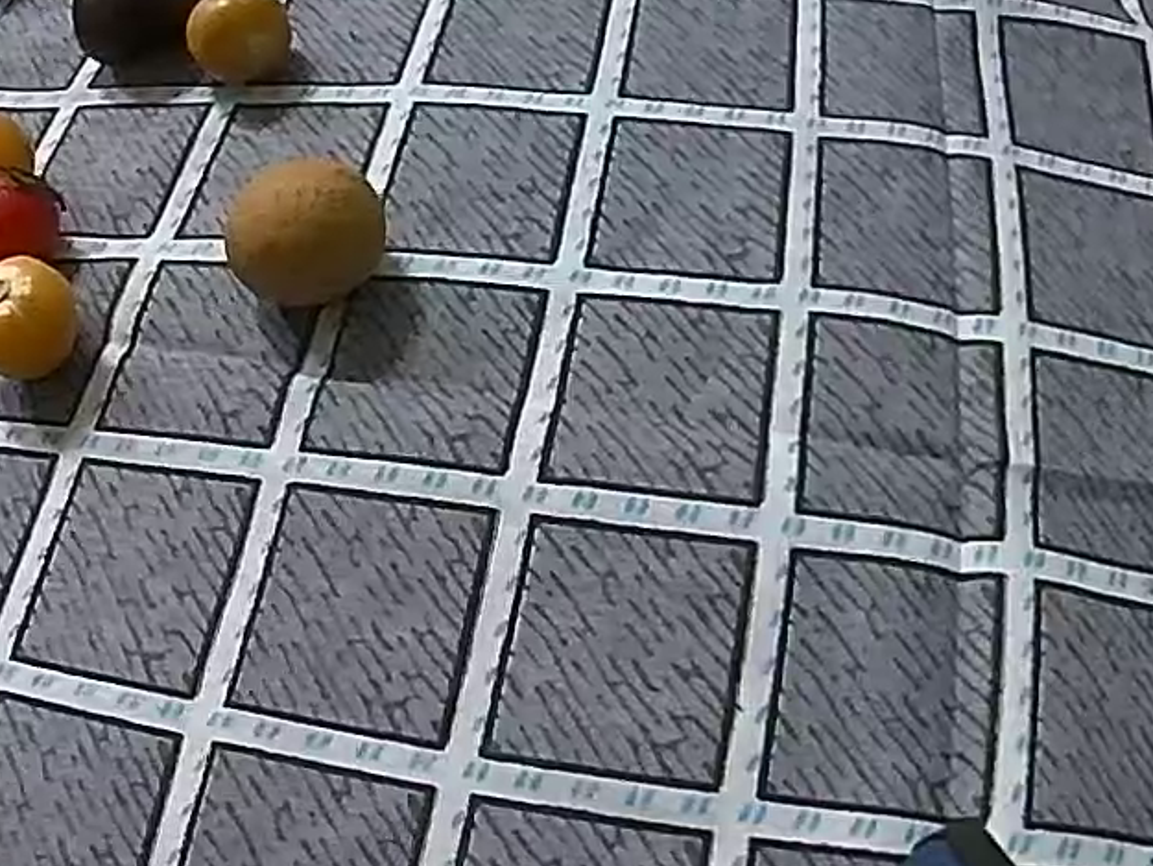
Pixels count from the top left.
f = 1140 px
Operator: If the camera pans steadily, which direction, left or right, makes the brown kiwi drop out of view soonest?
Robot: right
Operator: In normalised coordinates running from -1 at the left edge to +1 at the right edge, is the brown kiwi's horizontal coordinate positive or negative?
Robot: negative
